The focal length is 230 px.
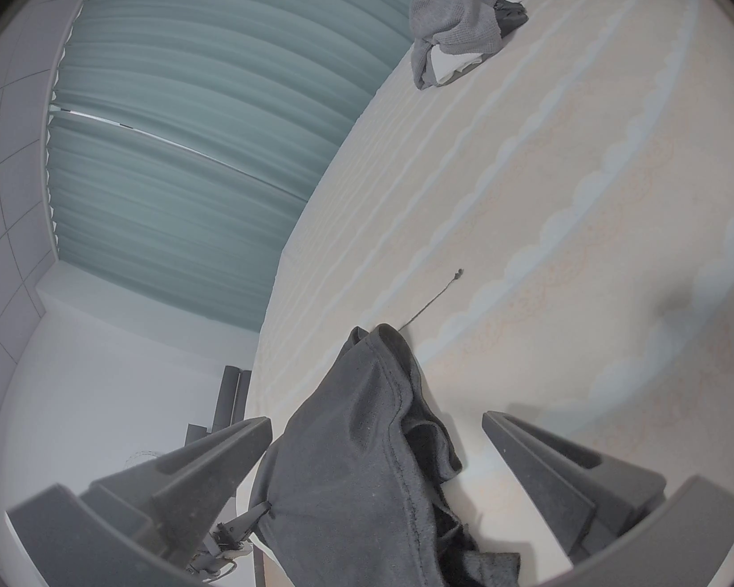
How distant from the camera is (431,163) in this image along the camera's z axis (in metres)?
0.231

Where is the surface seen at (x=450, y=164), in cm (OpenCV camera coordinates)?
(8.0, -12.6, 20.1)

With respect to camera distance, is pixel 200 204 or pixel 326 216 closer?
pixel 326 216

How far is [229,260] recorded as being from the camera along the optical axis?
173.7cm

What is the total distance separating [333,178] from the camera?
0.812 m

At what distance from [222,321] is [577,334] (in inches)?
106.99

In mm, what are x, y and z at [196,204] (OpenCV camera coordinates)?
(-1218, -648, 1375)

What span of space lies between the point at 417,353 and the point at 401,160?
280 mm

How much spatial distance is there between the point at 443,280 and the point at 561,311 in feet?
0.277

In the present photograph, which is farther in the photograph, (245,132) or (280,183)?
(280,183)

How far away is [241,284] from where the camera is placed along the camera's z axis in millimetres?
1929

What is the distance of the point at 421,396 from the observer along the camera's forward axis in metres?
0.130

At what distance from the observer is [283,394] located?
15.85 inches

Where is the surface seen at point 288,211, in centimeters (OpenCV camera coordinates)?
(-55.3, -58.0, 154.4)

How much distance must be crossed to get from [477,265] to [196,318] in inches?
105.72

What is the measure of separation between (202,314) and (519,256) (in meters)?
2.699

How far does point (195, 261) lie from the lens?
1.685m

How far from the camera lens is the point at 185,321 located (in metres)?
1.970

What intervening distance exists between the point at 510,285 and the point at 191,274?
2331 millimetres

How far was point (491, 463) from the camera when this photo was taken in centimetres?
8.6

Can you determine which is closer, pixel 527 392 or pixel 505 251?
pixel 527 392

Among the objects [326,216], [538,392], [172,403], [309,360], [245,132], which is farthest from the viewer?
[172,403]

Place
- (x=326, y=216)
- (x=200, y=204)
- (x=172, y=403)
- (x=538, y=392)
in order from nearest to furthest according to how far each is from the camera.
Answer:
(x=538, y=392) < (x=326, y=216) < (x=200, y=204) < (x=172, y=403)
